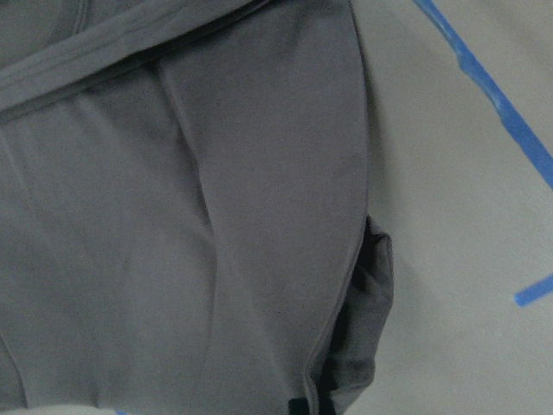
- Measure the spot at pixel (209,189) to the spot at pixel (179,346), straight line.
(A) 48.5 cm (B) 11.8 cm (C) 30.3 cm (D) 18.9 cm
- (B)
- Distance of the spot at pixel (179,346) from the lens?
(A) 29.0 cm (B) 61.5 cm (C) 130.4 cm
- (A)
- Guess how far the spot at pixel (430,219) is from the lens.
(A) 109.3 cm (B) 12.8 cm (C) 26.2 cm (D) 53.5 cm
- (C)
